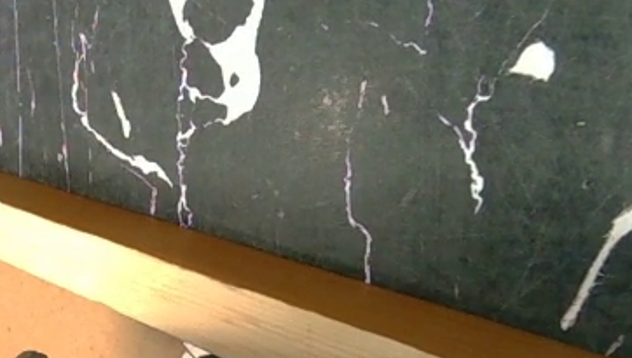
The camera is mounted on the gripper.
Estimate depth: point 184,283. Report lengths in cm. 14.1 centimeters
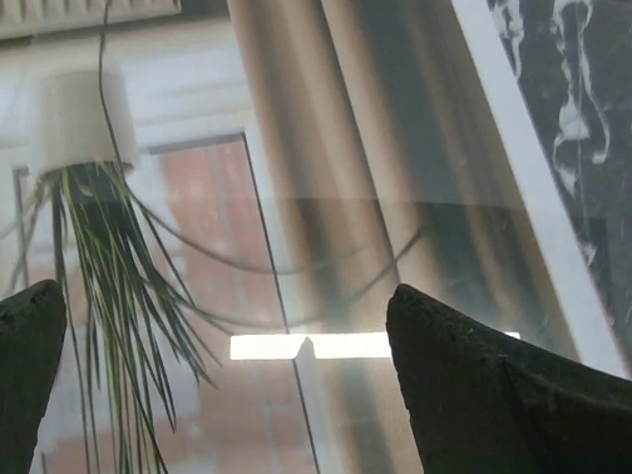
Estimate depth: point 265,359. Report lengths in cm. 21.1 centimeters
